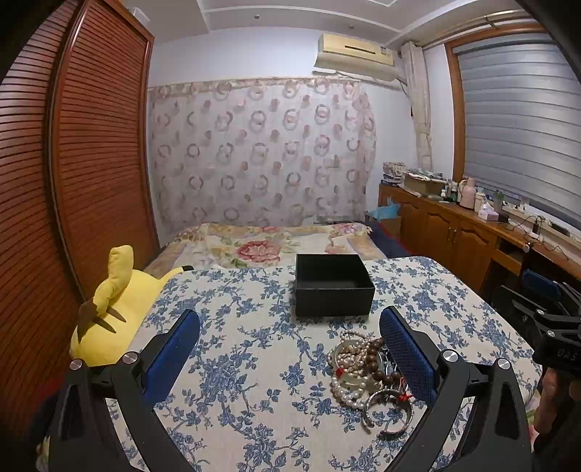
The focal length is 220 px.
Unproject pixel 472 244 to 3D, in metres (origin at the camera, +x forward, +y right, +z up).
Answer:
(1.118, 1.213, 0.017)

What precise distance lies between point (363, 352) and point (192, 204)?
7.260 feet

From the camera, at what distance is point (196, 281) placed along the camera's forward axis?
0.461 m

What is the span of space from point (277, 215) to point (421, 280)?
1.931 meters

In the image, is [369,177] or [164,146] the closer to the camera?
[164,146]

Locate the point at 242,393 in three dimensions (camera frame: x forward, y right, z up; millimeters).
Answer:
(225, -59, -177)

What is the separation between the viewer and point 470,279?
3.748 ft

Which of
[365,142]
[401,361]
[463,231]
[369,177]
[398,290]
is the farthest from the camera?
[369,177]

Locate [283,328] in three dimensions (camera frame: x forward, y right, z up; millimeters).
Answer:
(337, -10, -128)

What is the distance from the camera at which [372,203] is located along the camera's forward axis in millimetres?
2384

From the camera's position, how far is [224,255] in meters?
1.204

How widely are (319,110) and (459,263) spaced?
1852 millimetres

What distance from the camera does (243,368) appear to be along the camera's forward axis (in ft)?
0.856

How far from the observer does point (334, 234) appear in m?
1.480

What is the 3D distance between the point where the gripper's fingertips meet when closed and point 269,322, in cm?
23.9

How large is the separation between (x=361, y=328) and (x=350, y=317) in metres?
0.029

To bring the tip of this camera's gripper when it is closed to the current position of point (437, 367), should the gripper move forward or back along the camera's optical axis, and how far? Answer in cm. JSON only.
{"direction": "back", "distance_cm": 7.2}

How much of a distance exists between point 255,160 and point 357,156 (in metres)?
1.046

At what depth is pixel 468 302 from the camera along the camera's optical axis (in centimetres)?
35.4

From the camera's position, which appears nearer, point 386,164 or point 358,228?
point 358,228

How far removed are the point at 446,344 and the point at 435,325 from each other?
0.049 meters

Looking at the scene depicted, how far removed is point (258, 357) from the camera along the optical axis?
28.1 cm

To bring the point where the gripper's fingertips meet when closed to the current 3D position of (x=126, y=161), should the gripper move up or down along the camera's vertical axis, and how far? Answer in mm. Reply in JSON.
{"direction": "up", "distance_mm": 478}

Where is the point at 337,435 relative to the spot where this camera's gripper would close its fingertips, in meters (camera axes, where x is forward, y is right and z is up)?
(0.039, 0.051, -0.165)

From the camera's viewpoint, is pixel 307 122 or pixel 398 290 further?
pixel 307 122

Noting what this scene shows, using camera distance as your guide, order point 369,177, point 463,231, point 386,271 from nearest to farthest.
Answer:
point 386,271 → point 463,231 → point 369,177

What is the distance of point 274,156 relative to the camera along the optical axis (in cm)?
205.5
